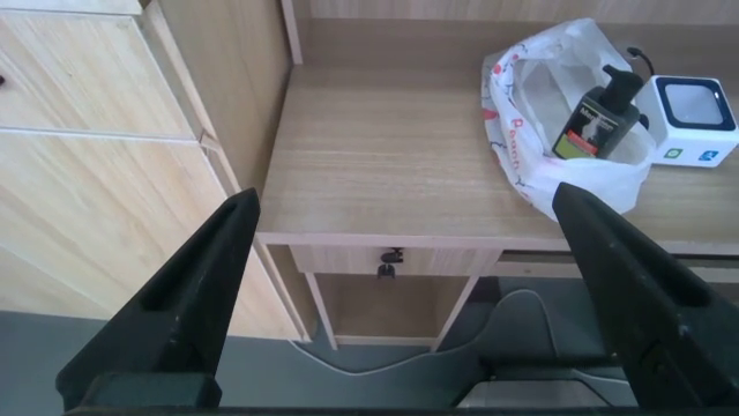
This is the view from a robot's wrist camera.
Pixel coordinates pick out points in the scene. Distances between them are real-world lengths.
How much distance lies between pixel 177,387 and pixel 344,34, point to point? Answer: 732 mm
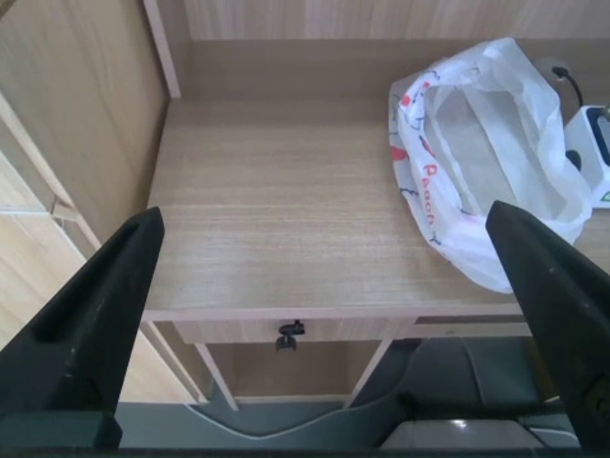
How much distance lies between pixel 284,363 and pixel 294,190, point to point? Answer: 596 mm
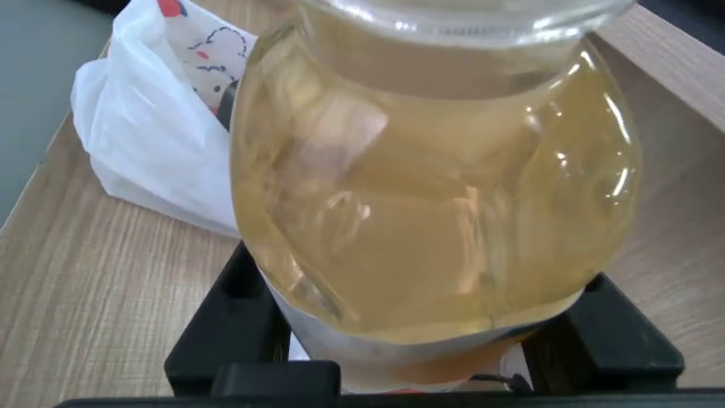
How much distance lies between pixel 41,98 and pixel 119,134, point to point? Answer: 1232 mm
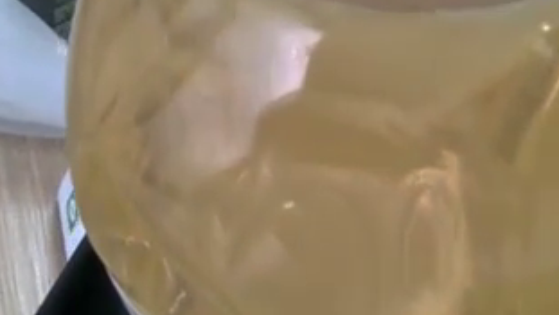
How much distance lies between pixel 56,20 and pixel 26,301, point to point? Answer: 140 mm
